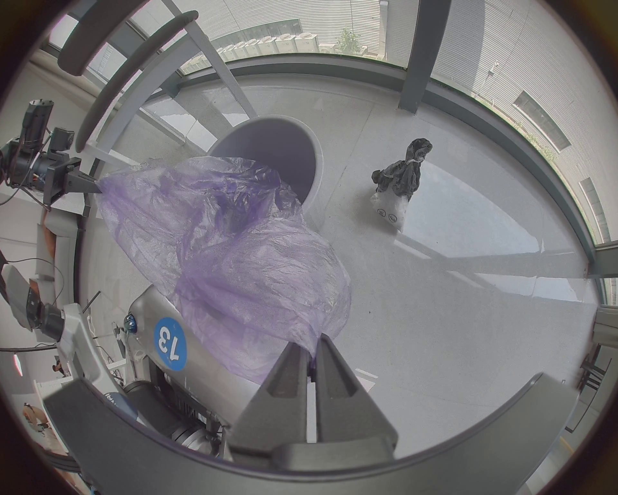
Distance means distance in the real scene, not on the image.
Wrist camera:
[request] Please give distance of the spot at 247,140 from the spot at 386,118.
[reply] 43.8 centimeters.
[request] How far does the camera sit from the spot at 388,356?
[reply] 37.0 centimeters.
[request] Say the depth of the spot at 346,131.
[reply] 43.6 centimeters.
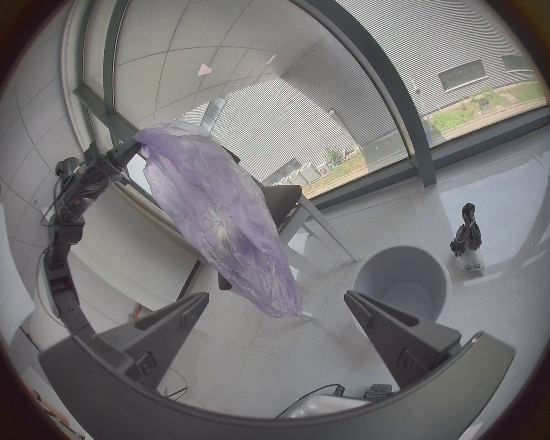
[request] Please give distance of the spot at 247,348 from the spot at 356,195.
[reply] 107.2 centimeters.
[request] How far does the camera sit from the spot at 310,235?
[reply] 91.0 centimeters.
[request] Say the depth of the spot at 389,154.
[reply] 56.9 centimeters.
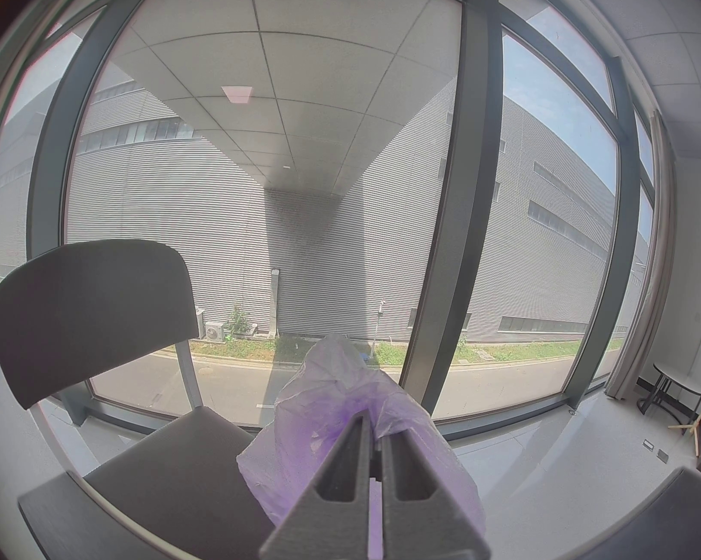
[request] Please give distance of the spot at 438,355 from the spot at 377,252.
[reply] 36.2 centimeters.
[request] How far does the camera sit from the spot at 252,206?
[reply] 62.9 centimeters.
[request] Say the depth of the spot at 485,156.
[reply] 51.1 centimeters.
